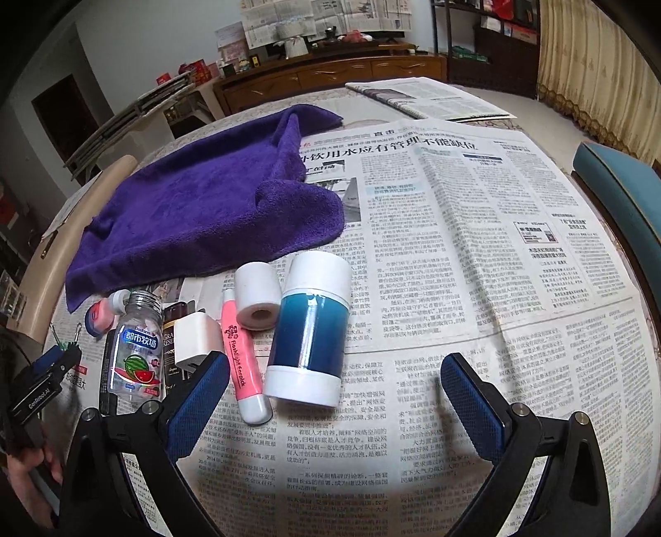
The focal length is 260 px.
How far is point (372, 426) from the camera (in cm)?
11.3
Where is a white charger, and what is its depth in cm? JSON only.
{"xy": [198, 336], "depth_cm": 12.8}
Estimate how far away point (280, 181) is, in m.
0.163
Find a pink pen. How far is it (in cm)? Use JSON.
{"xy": [255, 411], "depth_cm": 11.6}
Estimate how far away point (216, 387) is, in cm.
9.4
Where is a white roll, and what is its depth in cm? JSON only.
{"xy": [258, 293], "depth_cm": 13.5}
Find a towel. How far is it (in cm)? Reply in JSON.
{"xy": [228, 200], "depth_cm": 22.8}
